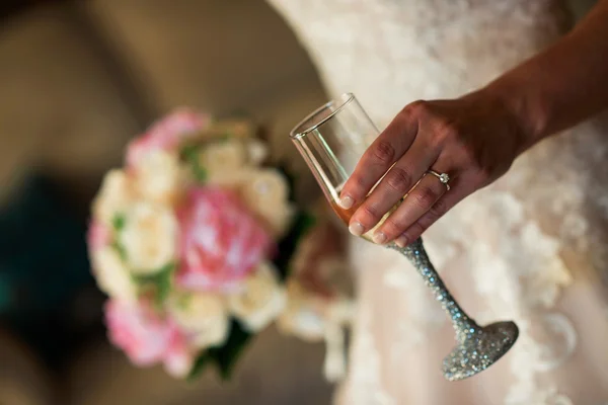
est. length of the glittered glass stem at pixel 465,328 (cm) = 10.1
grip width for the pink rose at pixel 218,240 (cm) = 8.9
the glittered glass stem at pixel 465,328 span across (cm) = 5.4
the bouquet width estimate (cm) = 24.7
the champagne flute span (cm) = 20.9
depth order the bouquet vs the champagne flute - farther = bouquet
